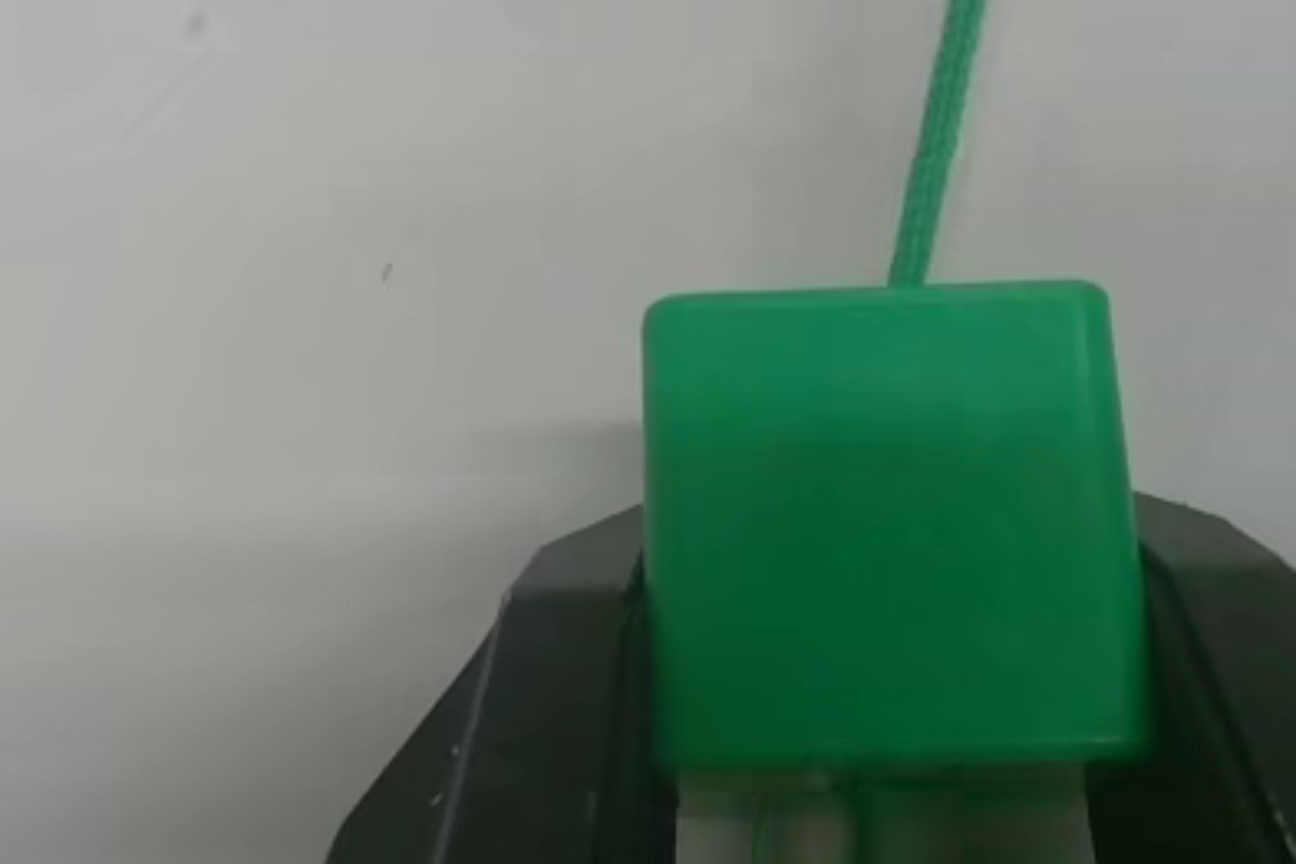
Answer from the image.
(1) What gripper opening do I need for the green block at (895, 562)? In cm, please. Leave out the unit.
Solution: 2.7
